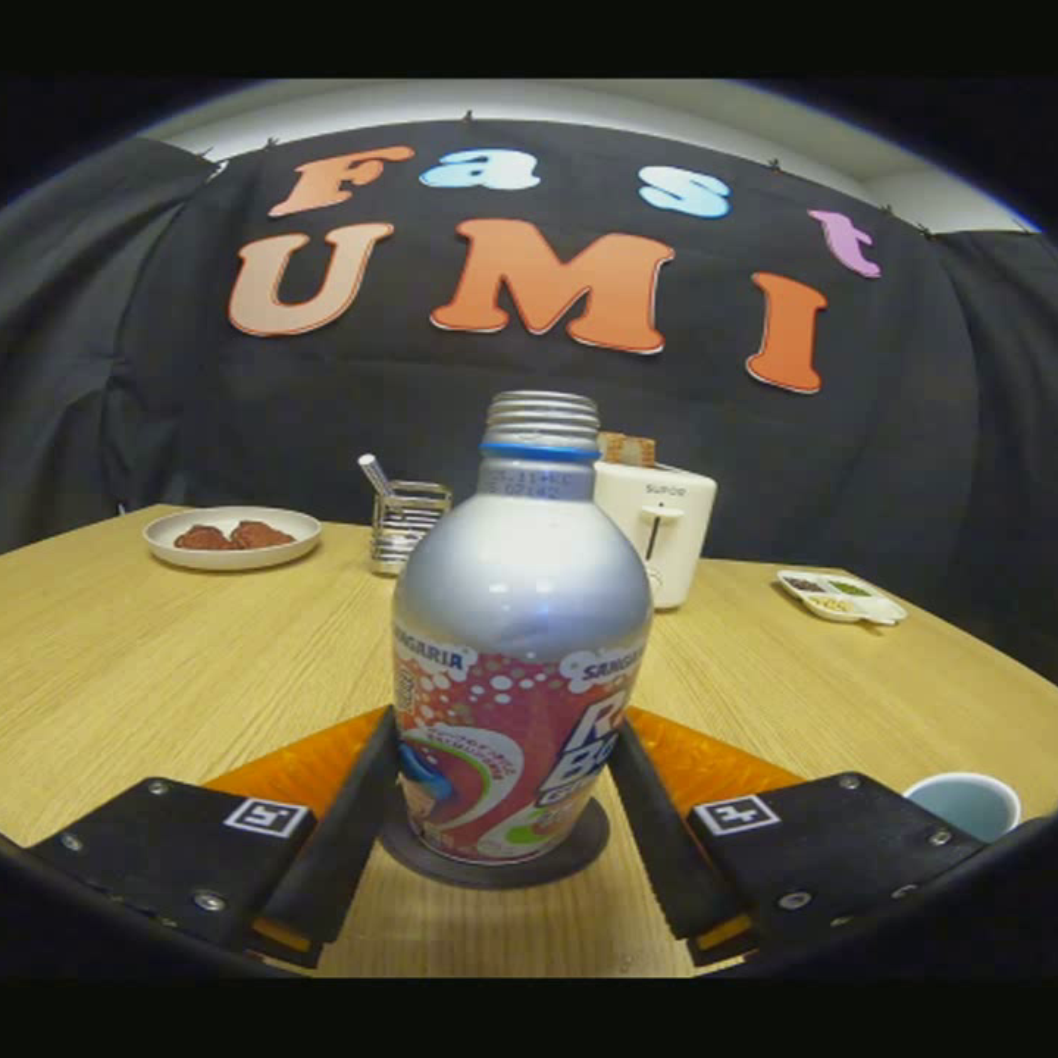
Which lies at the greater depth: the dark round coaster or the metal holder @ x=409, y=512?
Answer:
the metal holder
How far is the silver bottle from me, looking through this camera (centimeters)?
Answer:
9.5 cm
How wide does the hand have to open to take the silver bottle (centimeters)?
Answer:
5.8 cm
